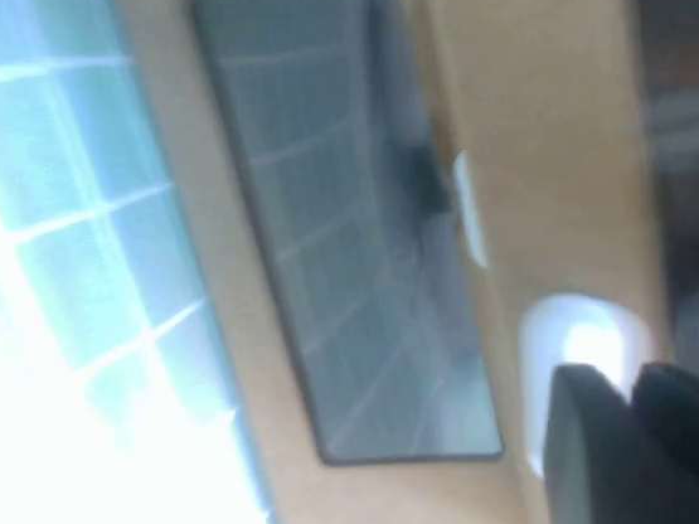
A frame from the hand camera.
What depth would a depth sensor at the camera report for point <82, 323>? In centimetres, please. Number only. 26
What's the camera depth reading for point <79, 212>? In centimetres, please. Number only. 26
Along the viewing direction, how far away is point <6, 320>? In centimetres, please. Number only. 23
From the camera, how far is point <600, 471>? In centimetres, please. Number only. 8
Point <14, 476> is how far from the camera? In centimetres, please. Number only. 23
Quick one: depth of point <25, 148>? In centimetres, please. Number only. 25
